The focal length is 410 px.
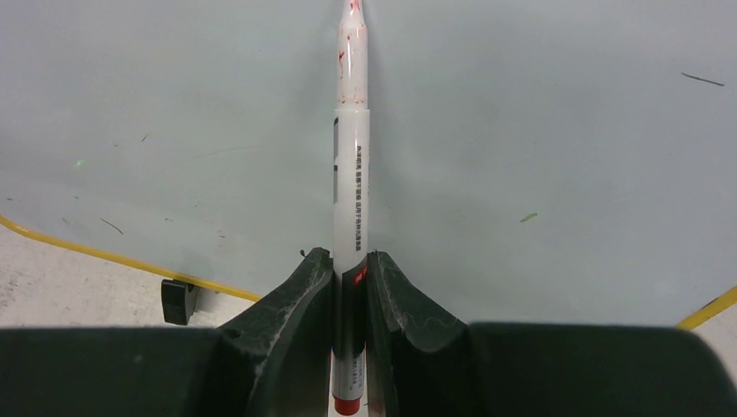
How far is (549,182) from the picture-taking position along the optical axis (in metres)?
0.140

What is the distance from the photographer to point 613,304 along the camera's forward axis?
0.582ft

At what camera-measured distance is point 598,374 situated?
3.0cm

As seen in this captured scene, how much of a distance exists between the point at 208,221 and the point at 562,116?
0.494 feet

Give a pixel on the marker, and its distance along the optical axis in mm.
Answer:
(351, 151), 113 mm

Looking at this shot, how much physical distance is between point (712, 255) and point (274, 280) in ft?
0.604

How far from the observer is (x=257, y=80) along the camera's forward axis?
0.132 m

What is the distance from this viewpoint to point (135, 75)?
138 millimetres

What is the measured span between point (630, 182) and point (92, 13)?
0.593 feet

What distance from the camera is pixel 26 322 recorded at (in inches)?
9.47

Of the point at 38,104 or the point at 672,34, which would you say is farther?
the point at 38,104

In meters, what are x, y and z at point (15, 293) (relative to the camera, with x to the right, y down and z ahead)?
(-0.217, 0.052, 0.242)

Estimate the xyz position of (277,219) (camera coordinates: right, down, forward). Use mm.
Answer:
(-40, 5, 178)

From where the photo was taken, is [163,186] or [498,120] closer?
[498,120]

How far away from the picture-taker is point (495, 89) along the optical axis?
0.121 meters

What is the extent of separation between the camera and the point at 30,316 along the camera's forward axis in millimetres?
241

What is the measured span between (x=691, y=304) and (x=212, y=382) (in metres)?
0.200

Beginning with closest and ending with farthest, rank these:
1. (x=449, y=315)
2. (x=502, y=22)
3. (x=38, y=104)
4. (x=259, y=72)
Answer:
(x=449, y=315) → (x=502, y=22) → (x=259, y=72) → (x=38, y=104)

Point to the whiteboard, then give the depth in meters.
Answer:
[545,122], 0.125 meters
